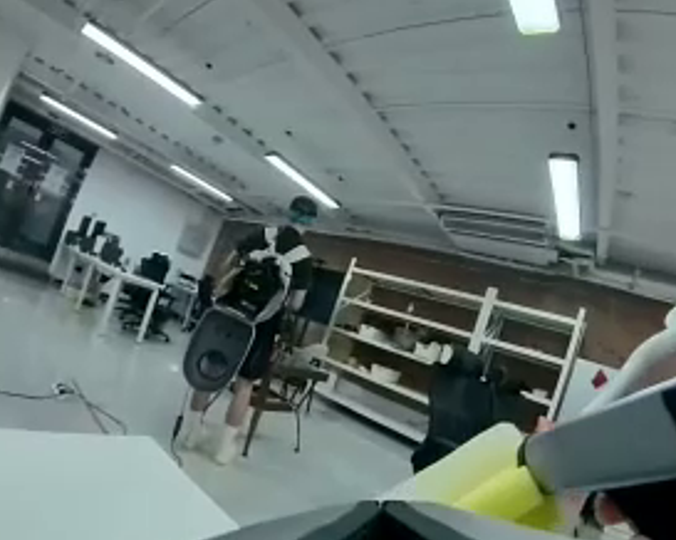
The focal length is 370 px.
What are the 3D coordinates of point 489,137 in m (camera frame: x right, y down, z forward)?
(1.210, -1.121, 2.869)

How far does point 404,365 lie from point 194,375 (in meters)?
2.867

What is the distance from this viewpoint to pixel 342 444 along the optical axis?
3120 mm

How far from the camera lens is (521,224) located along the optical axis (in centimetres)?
370.6

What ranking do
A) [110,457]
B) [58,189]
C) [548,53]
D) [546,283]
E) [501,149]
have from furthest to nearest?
1. [58,189]
2. [546,283]
3. [501,149]
4. [548,53]
5. [110,457]

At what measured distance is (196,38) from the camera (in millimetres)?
2979

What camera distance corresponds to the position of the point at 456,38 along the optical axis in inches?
82.01

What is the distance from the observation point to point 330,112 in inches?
137.11

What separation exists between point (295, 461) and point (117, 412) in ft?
4.016

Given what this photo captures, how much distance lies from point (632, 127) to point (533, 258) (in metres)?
2.118

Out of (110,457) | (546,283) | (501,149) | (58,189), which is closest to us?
(110,457)

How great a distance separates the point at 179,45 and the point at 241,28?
2.777 feet

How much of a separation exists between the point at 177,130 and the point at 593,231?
522.6 centimetres

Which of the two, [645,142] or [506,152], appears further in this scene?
[506,152]

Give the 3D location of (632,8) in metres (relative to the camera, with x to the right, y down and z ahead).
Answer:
(1.352, -1.334, 1.310)

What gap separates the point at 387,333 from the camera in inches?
176.06

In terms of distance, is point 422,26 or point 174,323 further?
point 174,323

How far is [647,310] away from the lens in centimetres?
304.3

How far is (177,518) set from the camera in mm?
306

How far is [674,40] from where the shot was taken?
1.308m

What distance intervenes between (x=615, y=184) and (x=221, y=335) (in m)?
3.108

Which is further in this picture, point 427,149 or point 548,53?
point 427,149

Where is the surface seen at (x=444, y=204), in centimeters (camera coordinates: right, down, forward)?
(123.5, -79.5, 427.5)
